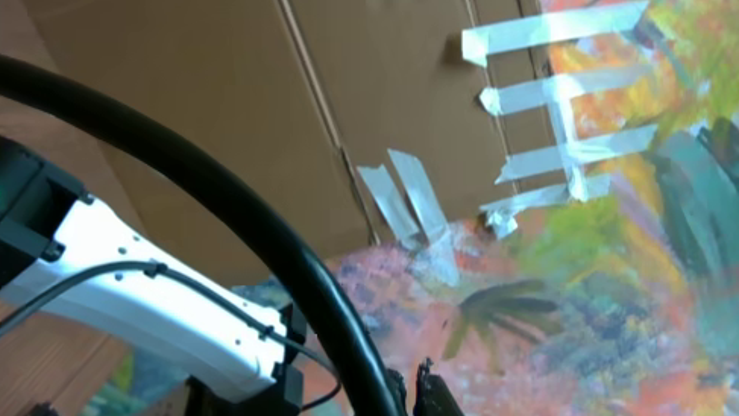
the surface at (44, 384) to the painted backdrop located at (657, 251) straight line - 1119 mm
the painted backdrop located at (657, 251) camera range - 1003 mm
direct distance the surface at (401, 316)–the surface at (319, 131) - 445 mm
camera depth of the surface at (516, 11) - 853 mm
